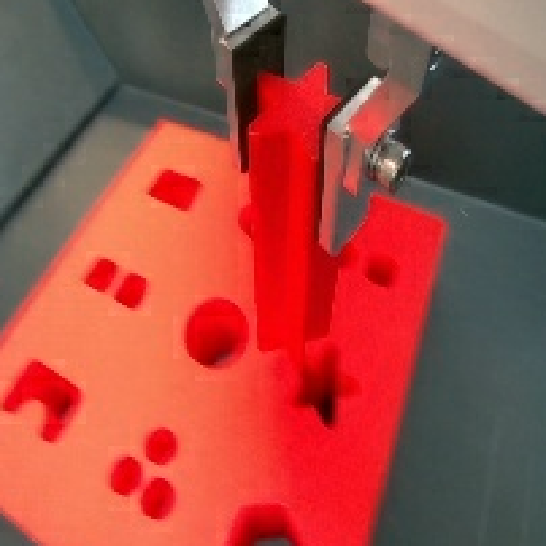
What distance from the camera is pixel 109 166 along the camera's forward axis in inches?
15.50

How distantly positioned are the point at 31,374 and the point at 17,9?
0.301 metres

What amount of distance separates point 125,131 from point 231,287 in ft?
0.734

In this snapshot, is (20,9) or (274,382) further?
(20,9)

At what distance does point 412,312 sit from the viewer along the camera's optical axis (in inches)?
9.64

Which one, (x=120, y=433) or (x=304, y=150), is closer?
(x=304, y=150)

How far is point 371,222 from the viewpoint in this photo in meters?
0.279

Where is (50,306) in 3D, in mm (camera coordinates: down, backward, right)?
(16, -266, -141)

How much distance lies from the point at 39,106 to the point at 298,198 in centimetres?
36.7

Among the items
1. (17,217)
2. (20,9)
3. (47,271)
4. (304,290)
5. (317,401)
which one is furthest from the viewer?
(20,9)

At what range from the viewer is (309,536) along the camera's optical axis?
0.193 meters

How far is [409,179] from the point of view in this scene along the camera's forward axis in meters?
0.357

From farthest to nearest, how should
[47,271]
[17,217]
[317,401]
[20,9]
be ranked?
1. [20,9]
2. [17,217]
3. [47,271]
4. [317,401]

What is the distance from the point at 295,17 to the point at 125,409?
0.806 ft

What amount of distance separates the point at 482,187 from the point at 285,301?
0.238 metres

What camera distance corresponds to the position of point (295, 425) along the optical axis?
0.716 feet

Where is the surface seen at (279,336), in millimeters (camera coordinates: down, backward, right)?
(21, -185, 3)

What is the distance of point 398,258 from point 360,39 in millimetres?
133

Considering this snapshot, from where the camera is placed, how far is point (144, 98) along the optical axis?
438 mm

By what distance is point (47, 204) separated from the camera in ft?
1.233

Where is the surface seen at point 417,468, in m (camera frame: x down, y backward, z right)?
(0.088, -0.251, 0.086)

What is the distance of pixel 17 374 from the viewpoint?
245mm
